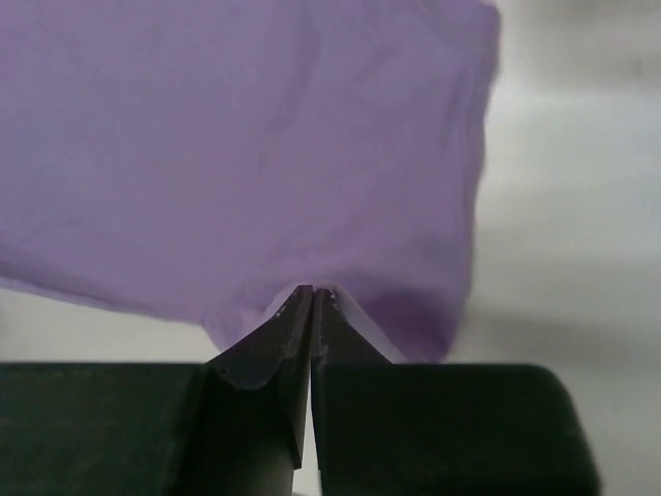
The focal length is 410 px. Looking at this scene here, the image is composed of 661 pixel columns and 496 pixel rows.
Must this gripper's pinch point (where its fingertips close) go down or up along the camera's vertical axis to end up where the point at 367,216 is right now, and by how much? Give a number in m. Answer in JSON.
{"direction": "up", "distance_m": 0.041}

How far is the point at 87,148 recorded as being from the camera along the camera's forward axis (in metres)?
0.376

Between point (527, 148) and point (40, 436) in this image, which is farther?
point (527, 148)

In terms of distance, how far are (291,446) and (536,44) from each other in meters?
0.219

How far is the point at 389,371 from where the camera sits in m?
0.034

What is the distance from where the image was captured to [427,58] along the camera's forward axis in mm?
228

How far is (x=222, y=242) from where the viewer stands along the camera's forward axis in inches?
12.79

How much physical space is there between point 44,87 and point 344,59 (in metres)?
0.318

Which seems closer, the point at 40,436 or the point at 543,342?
the point at 40,436

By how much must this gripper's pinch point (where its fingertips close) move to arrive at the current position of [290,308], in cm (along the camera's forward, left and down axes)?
(-3.1, 0.5, -0.1)

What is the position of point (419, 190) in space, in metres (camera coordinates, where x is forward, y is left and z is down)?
(0.245, -0.054, -0.038)

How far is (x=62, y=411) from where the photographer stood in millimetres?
32

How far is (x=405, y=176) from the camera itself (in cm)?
24.7

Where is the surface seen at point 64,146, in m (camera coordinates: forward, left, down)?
(0.391, 0.260, -0.106)

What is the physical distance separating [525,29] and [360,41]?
0.091 meters

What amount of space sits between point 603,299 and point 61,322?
521 mm

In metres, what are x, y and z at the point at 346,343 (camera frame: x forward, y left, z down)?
(0.092, -0.004, 0.020)

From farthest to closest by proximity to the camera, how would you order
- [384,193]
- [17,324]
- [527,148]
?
1. [17,324]
2. [384,193]
3. [527,148]

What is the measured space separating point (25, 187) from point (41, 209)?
0.111ft

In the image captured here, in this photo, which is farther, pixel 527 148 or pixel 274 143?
pixel 274 143

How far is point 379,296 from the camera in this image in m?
0.270

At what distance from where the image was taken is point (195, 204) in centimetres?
32.8

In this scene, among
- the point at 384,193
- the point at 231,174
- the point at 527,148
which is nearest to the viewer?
the point at 527,148

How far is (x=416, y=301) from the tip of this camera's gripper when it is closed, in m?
0.126

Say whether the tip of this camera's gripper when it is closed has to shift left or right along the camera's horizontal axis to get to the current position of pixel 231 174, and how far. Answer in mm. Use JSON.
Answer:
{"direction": "left", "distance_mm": 69}

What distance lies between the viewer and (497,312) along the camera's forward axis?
23.8 centimetres

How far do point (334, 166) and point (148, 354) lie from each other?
0.274m
